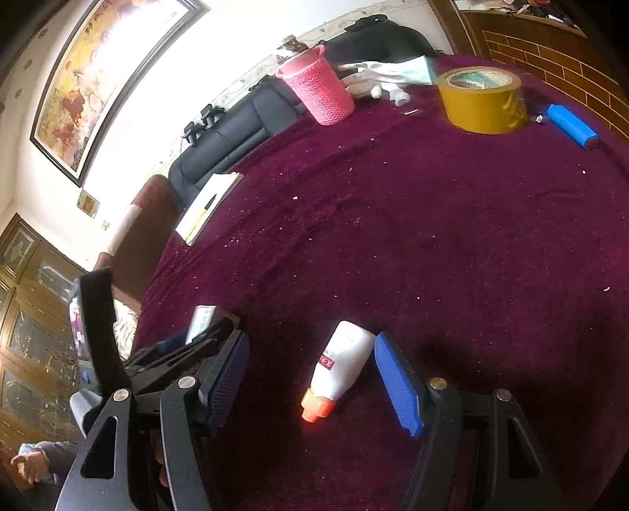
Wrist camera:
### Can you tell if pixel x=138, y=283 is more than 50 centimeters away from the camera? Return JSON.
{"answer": true}

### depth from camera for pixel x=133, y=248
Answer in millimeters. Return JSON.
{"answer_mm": 1182}

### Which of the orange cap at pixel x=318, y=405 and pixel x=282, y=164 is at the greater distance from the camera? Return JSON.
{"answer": "pixel x=282, y=164"}

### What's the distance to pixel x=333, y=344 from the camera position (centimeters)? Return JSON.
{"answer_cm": 14.4}

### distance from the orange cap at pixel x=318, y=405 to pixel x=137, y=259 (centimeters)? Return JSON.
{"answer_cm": 150.7}

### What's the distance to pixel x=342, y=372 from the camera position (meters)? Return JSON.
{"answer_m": 0.135}

